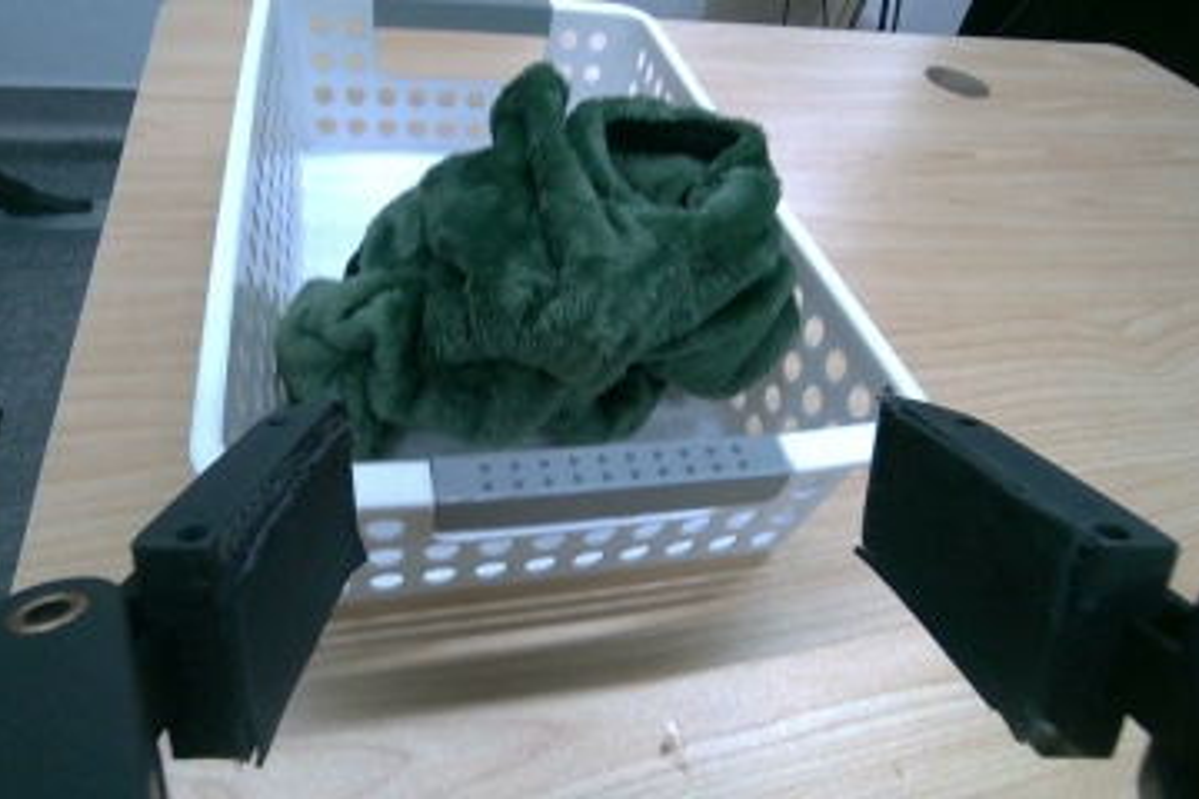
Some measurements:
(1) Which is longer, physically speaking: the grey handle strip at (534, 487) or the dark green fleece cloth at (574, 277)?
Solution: The dark green fleece cloth.
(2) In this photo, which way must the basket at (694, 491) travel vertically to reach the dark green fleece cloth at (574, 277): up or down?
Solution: Up.
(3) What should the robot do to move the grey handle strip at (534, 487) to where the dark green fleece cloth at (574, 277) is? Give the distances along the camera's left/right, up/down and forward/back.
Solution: Right by 10 millimetres; up by 48 millimetres; forward by 26 millimetres.
